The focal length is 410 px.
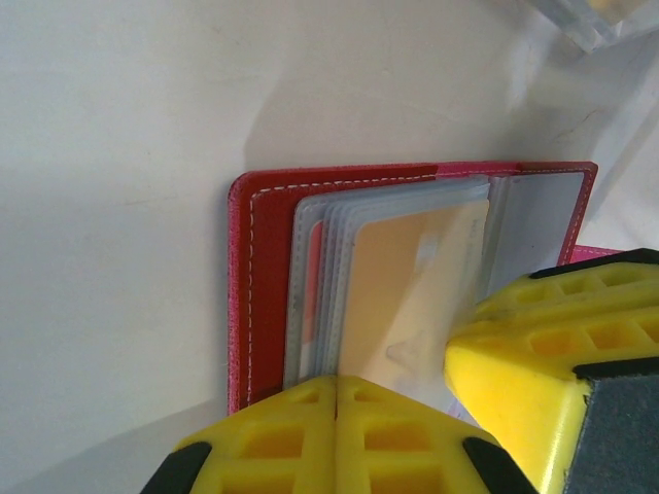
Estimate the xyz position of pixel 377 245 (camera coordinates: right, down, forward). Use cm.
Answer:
(1.0, 0.0, 8.7)

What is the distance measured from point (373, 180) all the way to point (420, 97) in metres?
0.025

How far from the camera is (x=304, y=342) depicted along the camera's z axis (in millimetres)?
85

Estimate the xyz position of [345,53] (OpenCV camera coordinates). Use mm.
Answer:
(3, -38, 79)

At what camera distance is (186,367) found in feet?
0.260

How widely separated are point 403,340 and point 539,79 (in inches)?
3.75

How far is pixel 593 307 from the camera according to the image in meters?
0.109

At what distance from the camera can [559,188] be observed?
0.151 m

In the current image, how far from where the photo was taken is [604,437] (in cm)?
8.4

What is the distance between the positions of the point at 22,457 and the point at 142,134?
0.055 meters

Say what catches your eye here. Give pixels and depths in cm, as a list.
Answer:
- tan credit card [412, 278]: 10.0 cm

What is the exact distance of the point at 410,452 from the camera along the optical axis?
61 mm

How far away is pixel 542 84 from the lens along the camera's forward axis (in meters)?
0.132

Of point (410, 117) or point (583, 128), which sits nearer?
point (410, 117)

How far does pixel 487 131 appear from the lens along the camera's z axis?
0.395 ft

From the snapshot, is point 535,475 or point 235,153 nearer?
point 235,153

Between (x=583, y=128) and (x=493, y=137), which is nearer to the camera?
(x=493, y=137)

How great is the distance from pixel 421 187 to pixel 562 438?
6.3 centimetres
